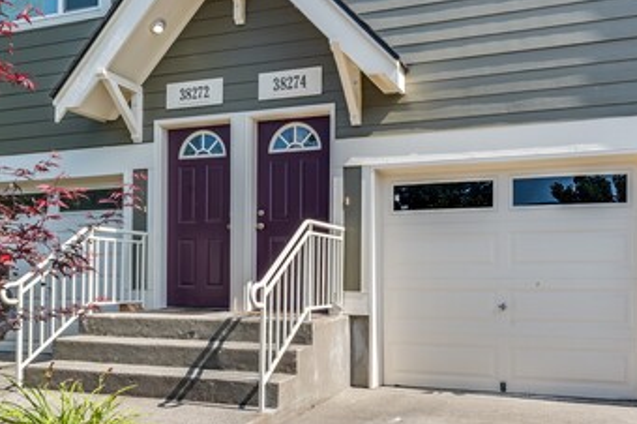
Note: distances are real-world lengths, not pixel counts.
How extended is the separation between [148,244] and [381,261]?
8.76 feet

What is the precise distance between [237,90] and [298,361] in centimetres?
321

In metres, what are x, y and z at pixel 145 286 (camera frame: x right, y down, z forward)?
(-1.92, 0.85, 7.17)

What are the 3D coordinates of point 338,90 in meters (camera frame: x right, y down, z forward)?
(0.22, -1.20, 6.53)

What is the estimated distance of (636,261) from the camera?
5432mm

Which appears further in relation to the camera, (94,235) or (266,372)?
(94,235)

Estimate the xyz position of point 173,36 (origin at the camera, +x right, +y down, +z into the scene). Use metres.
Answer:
(-1.58, -1.91, 7.37)

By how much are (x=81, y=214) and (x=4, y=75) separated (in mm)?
4595

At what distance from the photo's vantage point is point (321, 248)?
6031 millimetres

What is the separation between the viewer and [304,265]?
224 inches

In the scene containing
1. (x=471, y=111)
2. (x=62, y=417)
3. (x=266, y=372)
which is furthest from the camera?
(x=471, y=111)

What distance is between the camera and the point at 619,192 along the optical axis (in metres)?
5.57

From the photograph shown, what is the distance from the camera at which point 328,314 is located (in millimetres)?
6141

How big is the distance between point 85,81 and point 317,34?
247cm

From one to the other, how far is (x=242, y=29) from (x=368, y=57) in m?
1.74

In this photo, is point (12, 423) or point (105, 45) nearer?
point (12, 423)

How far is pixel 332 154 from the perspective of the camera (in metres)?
6.51

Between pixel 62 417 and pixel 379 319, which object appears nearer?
pixel 62 417

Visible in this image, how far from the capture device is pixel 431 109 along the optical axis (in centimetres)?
619

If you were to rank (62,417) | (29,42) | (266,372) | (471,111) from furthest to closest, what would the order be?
(29,42)
(471,111)
(266,372)
(62,417)

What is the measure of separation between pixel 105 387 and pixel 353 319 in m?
2.33

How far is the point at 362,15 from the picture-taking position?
22.0 feet

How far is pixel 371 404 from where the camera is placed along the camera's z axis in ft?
17.6
